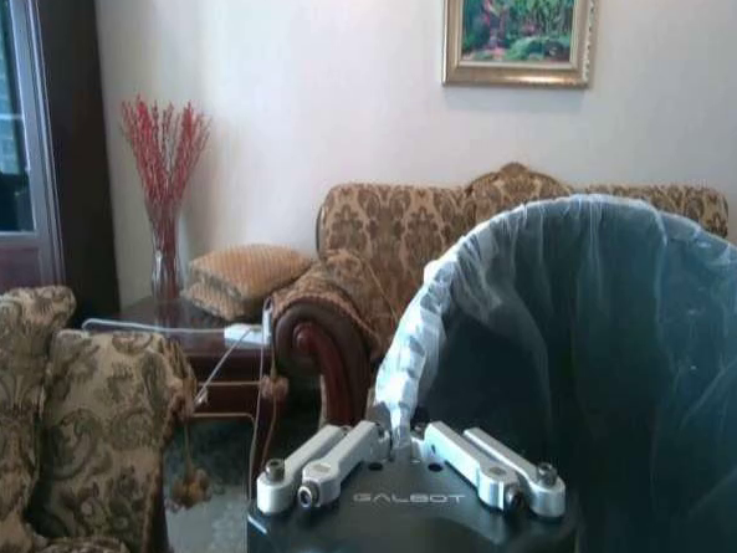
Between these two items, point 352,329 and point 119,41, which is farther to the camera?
point 119,41

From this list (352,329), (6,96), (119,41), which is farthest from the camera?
(119,41)

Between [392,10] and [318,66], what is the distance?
1.479 feet

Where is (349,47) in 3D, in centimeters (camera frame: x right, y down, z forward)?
(-10.1, -92.0, 218.0)

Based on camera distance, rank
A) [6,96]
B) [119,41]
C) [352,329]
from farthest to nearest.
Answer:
[119,41] → [6,96] → [352,329]

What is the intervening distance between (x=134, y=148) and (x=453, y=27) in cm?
168.2

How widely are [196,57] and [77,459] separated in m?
1.794

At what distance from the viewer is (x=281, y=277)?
5.879 feet

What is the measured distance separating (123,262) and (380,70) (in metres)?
1.618

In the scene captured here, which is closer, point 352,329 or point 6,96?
point 352,329

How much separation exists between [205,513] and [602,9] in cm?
265.7

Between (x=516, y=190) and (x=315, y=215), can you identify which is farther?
(x=315, y=215)

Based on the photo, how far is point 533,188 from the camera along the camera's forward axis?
80.06 inches

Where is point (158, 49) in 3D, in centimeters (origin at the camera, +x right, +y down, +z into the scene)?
(-110.4, -89.6, 214.5)

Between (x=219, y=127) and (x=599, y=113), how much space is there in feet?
6.918

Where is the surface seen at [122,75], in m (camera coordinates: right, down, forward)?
(-1.297, -0.795, 2.151)

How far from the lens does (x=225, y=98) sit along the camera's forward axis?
2.181m

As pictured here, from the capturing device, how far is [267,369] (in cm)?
143.7

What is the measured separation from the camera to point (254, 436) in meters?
1.425

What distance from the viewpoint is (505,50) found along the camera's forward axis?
2207mm

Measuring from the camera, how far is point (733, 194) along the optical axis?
2299 millimetres

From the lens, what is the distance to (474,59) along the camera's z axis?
2207mm

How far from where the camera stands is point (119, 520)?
79.4 centimetres
